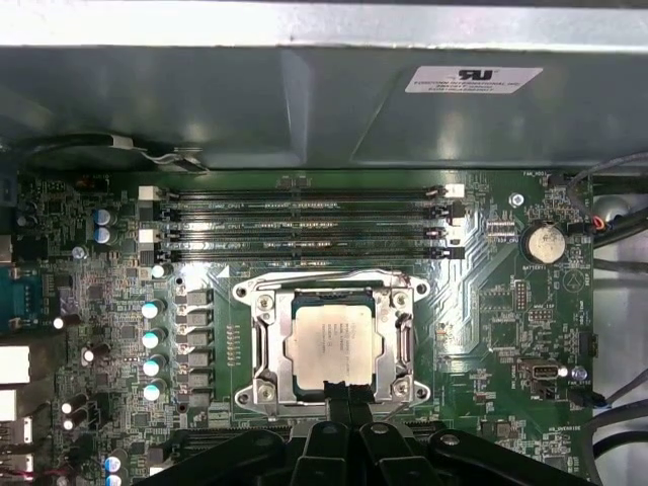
range to the cpu located at column 331, row 345:
20.5 centimeters.
camera proximity the spot at pixel column 499, row 71 vs the spot at pixel column 215, row 423:
The spot at pixel column 499, row 71.
the cpu located at column 331, row 345 ↔ the spot at pixel column 215, row 423 distance:
7.5 centimeters.
the spot at pixel column 179, row 157 distance from lens:
19.1 centimeters.
the spot at pixel column 289, row 422 depth from viewpoint:
21.2 centimeters.
the spot at pixel column 103, row 342 depth (from camera):
20.8 centimeters.
